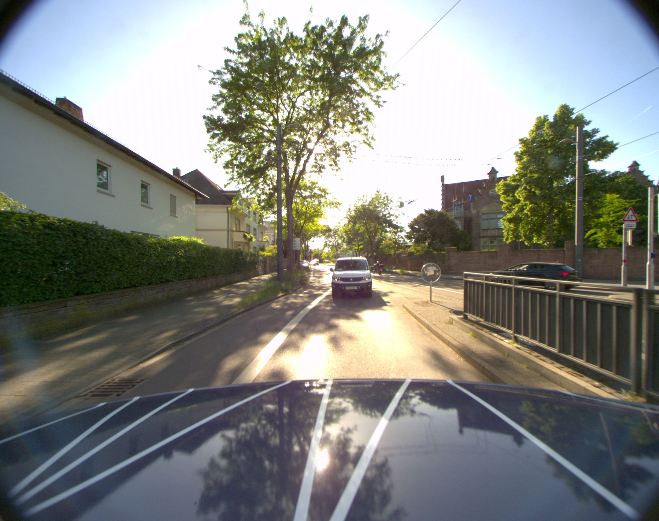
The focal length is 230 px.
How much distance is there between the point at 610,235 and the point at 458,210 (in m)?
23.5

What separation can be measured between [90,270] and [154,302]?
2.55 meters

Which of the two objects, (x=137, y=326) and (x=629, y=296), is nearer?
(x=137, y=326)

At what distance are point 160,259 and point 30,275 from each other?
3.44 meters

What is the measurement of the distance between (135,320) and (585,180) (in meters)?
30.5

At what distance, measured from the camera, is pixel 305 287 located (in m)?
15.5

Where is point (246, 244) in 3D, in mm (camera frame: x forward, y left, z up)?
(30675, 11147, 2463)

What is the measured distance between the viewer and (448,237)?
3398 centimetres

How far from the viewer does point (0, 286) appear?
3748 mm

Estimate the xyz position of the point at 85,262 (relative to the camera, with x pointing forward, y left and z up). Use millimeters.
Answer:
(5004, 5297, 16)

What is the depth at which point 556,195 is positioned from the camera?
2008 cm

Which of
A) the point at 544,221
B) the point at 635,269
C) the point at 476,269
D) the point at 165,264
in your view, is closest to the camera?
the point at 165,264

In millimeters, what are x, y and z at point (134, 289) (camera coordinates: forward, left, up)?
(6607, 5596, -758)

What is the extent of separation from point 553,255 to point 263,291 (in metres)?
20.8

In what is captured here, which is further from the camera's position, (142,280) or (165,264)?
(165,264)

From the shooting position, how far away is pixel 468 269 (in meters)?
21.8

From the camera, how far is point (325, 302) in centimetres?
966

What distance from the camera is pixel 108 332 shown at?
5182mm

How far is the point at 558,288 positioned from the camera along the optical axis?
11.6 meters

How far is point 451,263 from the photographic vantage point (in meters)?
23.0

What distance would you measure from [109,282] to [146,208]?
10.4 meters

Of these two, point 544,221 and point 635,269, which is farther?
point 544,221

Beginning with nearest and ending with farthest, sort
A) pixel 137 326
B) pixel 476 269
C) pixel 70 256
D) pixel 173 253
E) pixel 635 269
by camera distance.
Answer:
pixel 70 256 → pixel 137 326 → pixel 173 253 → pixel 635 269 → pixel 476 269
